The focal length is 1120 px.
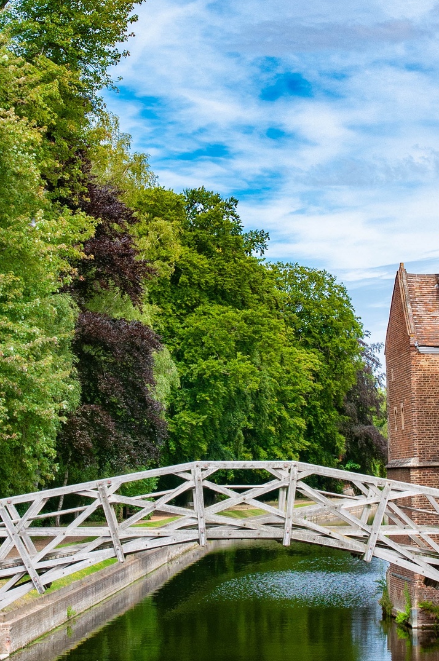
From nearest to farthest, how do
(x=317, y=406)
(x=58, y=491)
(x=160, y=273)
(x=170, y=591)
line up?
(x=58, y=491) < (x=170, y=591) < (x=160, y=273) < (x=317, y=406)

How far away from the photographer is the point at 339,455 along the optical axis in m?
66.6

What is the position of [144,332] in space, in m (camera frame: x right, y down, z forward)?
(-2.37, 0.08, 35.44)

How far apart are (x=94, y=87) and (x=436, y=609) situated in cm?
1672

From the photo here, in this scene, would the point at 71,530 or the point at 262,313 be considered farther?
the point at 262,313

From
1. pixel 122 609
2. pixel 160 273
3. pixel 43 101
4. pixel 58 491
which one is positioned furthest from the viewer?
pixel 160 273

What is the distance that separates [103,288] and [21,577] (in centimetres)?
1246

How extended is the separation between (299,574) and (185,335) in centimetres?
1211

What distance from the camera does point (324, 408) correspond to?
6394 centimetres

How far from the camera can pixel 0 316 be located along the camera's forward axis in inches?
906

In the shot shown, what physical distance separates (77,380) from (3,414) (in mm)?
7619

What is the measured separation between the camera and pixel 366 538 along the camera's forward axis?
2148 centimetres

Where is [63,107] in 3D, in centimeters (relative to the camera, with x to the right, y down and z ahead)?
(-413, -588, 2967)

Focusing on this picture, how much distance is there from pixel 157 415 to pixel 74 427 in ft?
17.9

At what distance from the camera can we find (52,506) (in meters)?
40.5

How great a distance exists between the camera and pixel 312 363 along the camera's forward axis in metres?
59.3

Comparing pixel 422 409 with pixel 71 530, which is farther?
pixel 422 409

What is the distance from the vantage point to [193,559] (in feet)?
180

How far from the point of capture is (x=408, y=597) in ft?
94.3

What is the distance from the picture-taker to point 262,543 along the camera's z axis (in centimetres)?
7037

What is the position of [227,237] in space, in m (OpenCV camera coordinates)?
(0.38, -4.64, 55.62)

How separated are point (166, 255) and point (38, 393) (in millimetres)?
27816
